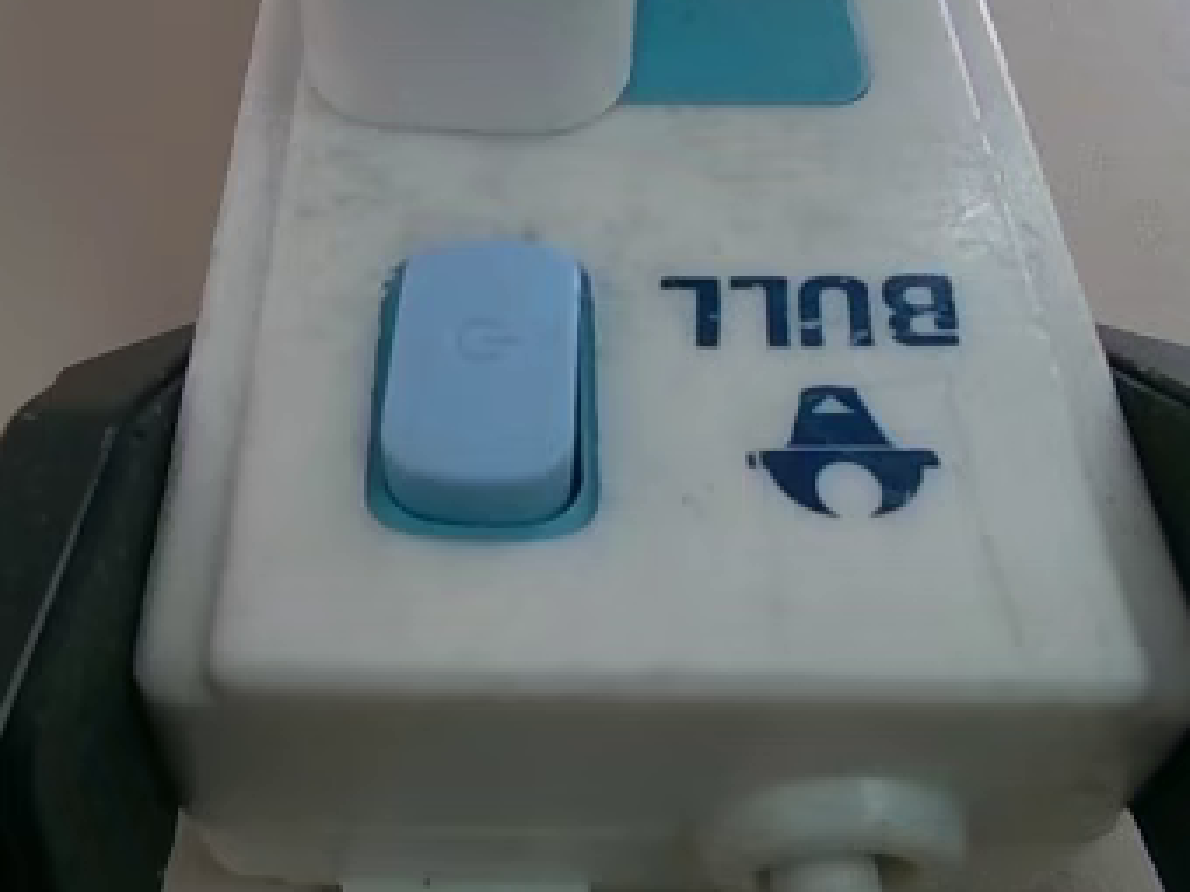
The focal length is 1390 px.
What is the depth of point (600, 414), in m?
0.082
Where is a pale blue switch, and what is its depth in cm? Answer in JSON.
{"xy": [484, 341], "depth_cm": 8.3}
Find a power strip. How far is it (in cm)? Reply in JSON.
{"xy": [775, 666], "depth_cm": 7.0}
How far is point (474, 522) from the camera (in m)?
0.078
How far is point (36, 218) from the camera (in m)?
0.136
